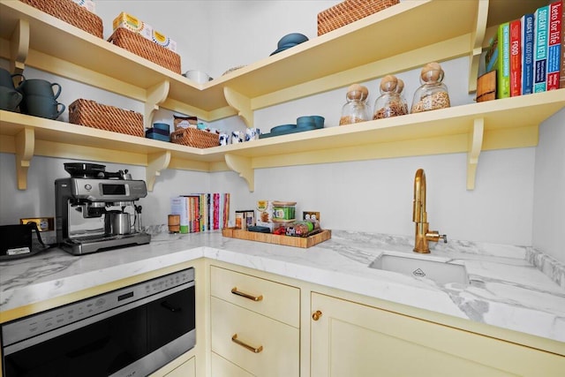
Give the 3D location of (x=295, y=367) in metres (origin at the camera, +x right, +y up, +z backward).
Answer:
(0.05, -0.69, -0.87)

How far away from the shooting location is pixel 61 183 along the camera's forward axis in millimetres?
1104

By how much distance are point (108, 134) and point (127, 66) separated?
1.46 feet

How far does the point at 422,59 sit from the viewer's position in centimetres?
113

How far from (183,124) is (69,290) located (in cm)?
118

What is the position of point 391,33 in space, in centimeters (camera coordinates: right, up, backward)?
(49, 70, -103)

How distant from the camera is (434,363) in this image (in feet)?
2.06

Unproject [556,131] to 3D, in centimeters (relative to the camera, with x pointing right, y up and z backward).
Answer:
(91, 19, -76)

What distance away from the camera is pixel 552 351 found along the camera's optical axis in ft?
1.70

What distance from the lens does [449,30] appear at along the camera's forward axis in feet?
3.33

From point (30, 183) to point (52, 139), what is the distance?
0.80ft

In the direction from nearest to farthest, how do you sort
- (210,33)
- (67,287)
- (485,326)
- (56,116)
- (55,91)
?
1. (485,326)
2. (67,287)
3. (56,116)
4. (55,91)
5. (210,33)

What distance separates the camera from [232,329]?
107cm

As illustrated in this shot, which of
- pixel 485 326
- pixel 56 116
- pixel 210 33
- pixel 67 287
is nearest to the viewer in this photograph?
pixel 485 326

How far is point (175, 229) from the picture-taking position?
1588 millimetres

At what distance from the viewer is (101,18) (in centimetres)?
140

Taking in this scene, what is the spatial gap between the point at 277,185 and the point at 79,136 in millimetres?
1114

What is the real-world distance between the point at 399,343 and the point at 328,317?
0.73ft

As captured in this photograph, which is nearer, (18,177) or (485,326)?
(485,326)

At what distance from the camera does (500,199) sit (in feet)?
3.22

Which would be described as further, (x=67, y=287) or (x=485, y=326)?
(x=67, y=287)

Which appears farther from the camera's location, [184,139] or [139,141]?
[184,139]

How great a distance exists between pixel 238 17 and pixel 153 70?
1.01 m
